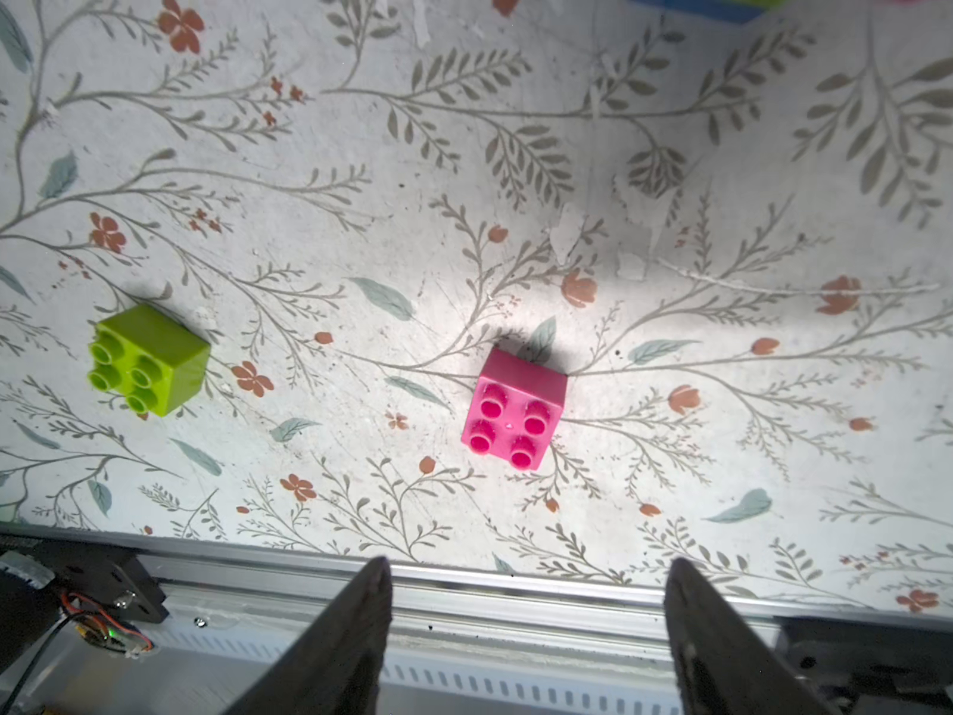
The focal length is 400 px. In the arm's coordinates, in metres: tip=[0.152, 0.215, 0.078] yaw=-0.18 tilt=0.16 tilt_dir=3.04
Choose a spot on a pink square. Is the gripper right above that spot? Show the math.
Pink square: at (520, 391)
Where the gripper would land: (562, 428)
Offset right in the picture ≈ -0.015 m
Offset up in the picture ≈ 0.012 m
Picture right, in the arm's axes = (cos(yaw), sin(yaw)) = (cos(-0.18), sin(-0.18)) = (0.984, -0.179)
Picture up, in the arm's axes = (-sin(yaw), cos(yaw)) = (0.179, 0.984)
Move = offset right · picture right + offset up · picture up = -0.015 · (0.984, -0.179) + 0.012 · (0.179, 0.984) = (-0.013, 0.014) m
Goal = tip + move = (0.152, 0.215) + (-0.013, 0.014) = (0.139, 0.229) m
Length of the move = √((-0.013)² + 0.014²) = 0.019 m
Lined up (within 0.02 m)? 0.019 < 0.02, so yes
